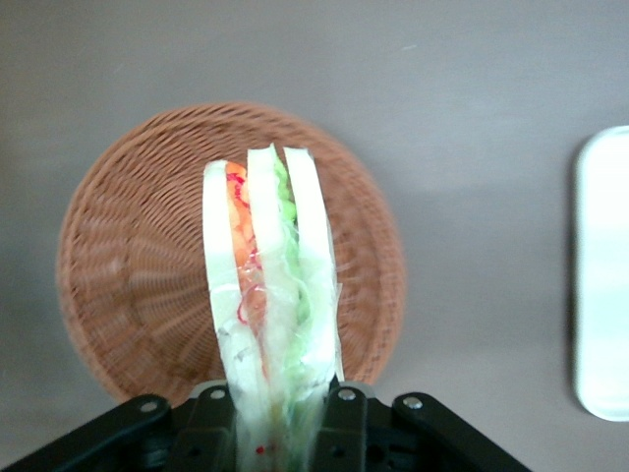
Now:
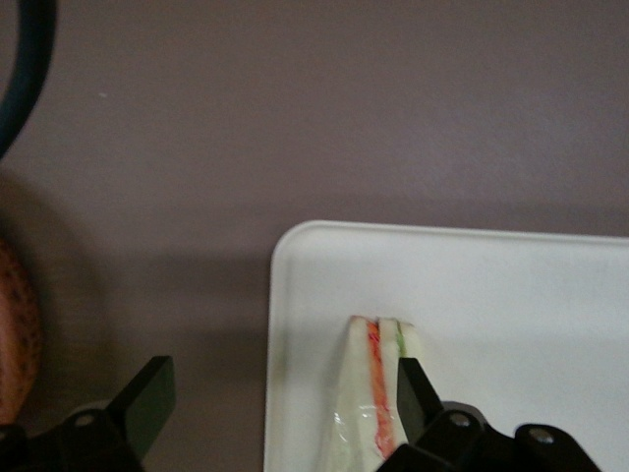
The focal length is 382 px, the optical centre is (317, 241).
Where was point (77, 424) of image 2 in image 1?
on the gripper
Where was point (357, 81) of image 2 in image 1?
out of view
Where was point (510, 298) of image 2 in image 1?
out of view
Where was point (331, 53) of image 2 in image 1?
out of view
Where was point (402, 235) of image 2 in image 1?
out of view
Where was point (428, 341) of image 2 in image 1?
out of view
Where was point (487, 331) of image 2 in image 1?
out of view
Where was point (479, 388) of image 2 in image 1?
out of view
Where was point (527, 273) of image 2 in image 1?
out of view
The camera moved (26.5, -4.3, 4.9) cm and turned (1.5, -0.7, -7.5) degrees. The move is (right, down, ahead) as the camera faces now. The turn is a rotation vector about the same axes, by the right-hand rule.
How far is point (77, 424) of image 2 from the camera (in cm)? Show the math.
In image 1: it moves with the camera, so can't triangulate
Depth by eye ~ 10.2 cm
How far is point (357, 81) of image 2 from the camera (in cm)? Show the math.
In image 1: out of view, so can't triangulate
Depth by eye ~ 26.8 cm
